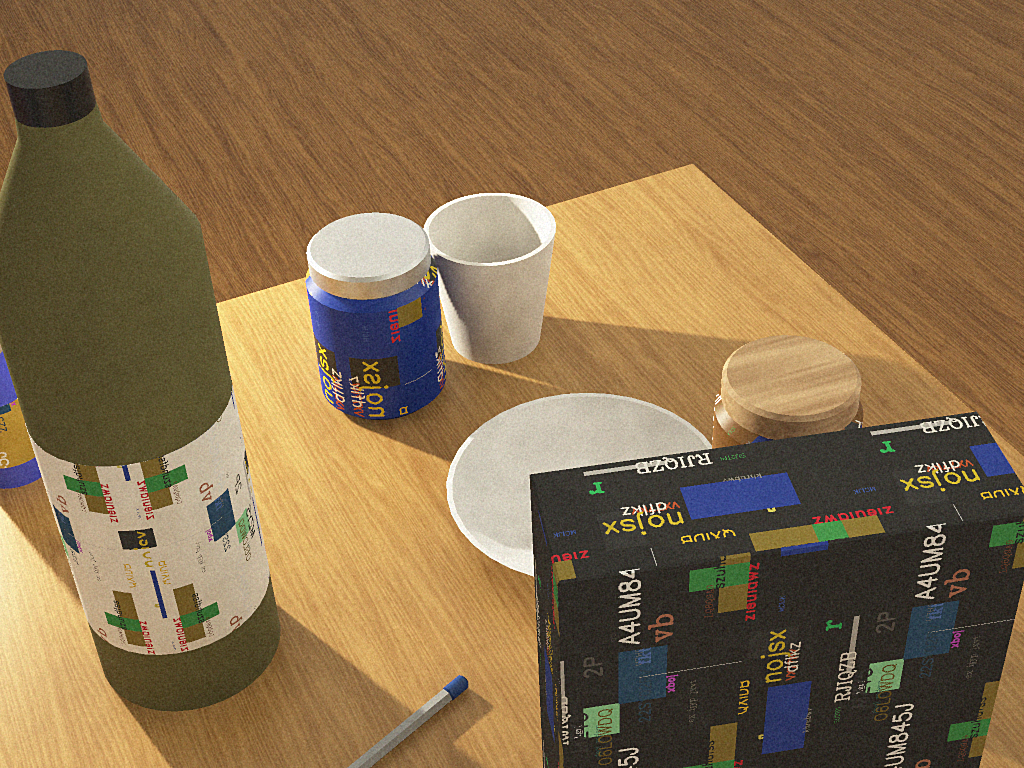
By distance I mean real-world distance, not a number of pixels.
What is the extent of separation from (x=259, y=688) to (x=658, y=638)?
0.278 meters

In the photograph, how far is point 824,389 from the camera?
2.201 ft

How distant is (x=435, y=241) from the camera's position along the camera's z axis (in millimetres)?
908

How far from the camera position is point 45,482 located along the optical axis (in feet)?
2.168

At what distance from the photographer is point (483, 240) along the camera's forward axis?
0.935 meters

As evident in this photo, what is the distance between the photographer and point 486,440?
0.836 meters

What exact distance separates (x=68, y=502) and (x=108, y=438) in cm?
4.9

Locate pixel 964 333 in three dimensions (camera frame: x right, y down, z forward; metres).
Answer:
(0.671, -0.075, 2.290)

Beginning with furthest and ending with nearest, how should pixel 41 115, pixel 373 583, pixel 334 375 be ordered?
pixel 334 375 > pixel 373 583 > pixel 41 115

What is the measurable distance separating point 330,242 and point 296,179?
190.2 cm

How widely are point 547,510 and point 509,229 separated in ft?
1.402

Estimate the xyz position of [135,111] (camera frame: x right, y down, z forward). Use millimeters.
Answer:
(-713, -516, 2926)

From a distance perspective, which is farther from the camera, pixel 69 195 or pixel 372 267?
pixel 372 267

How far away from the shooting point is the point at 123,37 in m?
3.174

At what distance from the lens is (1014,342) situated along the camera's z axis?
2268 millimetres

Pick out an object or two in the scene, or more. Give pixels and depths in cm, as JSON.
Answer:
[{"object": "bottle", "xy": [129, 400], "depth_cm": 61.0}, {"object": "cup", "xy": [496, 292], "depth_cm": 87.9}]

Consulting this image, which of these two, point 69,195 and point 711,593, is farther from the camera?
point 69,195

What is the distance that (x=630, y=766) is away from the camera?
56.5 centimetres
